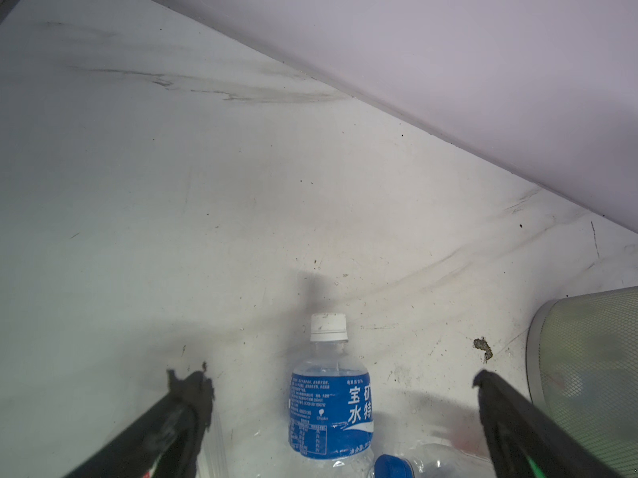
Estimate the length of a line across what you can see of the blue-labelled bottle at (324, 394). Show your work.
Physical size ≈ 6.0 cm
Endpoints: (290, 394), (371, 396)
Size in the image = √((371 − 290)² + (396 − 394)²) = 81 px
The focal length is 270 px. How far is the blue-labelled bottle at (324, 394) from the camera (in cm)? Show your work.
Depth = focal length × physical size / size in the image = 270 × 6.0 / 81 = 20.0 cm
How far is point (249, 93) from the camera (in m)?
0.30
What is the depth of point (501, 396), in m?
0.08
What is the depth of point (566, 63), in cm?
31.9
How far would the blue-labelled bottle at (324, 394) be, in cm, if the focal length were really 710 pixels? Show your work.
Depth = focal length × physical size / size in the image = 710 × 6.0 / 81 = 52.6 cm
